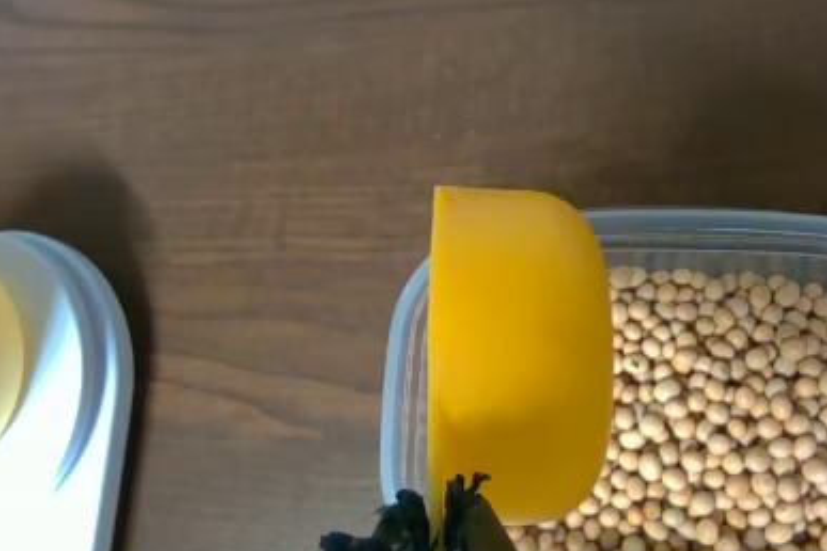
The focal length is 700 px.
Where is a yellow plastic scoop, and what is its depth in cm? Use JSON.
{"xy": [520, 325], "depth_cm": 11.1}
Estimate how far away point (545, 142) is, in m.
0.289
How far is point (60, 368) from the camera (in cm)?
29.9
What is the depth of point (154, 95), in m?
0.357
